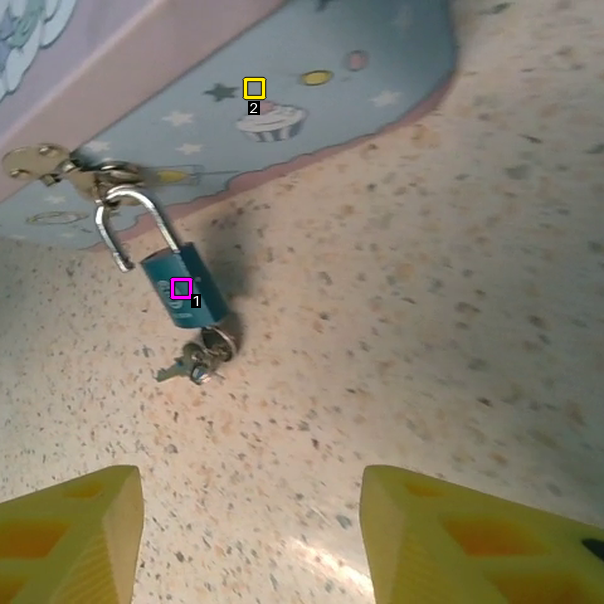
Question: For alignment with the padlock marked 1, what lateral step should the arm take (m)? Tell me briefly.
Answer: 0.020 m to the left, approximately.

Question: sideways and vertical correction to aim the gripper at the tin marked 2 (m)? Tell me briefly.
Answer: Just 0.001 m to the right and 0.068 m up.

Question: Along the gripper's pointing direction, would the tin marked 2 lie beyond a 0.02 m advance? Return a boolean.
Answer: True

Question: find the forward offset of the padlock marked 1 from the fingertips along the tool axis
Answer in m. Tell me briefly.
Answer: 0.065 m or so.

